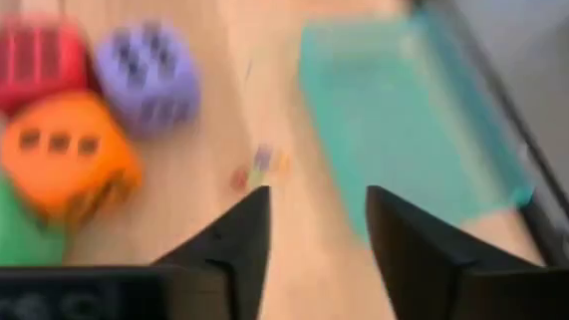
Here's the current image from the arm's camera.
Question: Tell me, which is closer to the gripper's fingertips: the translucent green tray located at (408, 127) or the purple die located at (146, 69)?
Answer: purple die

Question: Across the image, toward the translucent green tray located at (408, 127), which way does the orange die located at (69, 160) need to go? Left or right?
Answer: right

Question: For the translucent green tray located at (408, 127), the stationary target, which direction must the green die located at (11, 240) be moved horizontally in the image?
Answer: right

